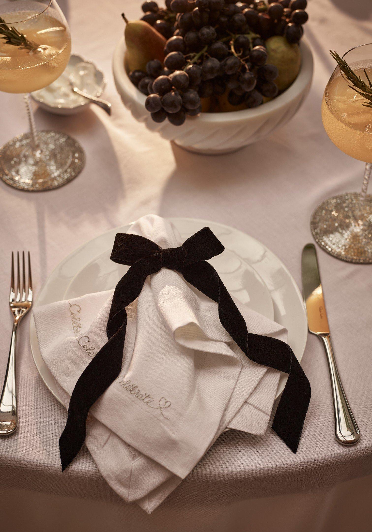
> Check whether the width of the green pear at pixel (141, 44) is under 10 centimeters. True or false?
True.
> The silver butter knife and the green pear at pixel (141, 44): which of them is farther from the lens? Tell me briefly.
The green pear, by depth.
> Compute the depth of the white dinner plate at pixel (232, 269) in camera coordinates. No need to be exact. Tell me briefly.
Around 72 centimeters.
> Could you tell me the width of the white linen napkin? No need to be exact. Tell me briefly.
Just about 23 centimeters.
> How wide is the white dinner plate at pixel (232, 269), so I know how far to open the claw? No need to be exact. Tell me briefly.
Roughly 27 centimeters.
> Depth reading at the white linen napkin? No need to be exact. Tell me briefly.
Close to 61 centimeters.
